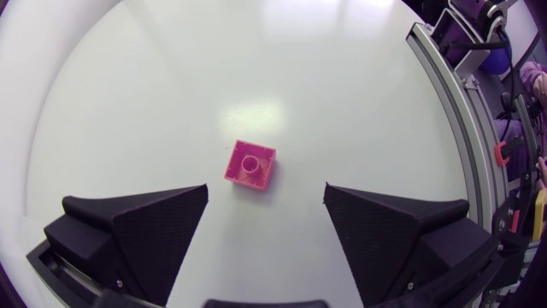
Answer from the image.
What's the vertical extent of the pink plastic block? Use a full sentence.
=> The pink plastic block rises 0.022 m from the work surface.
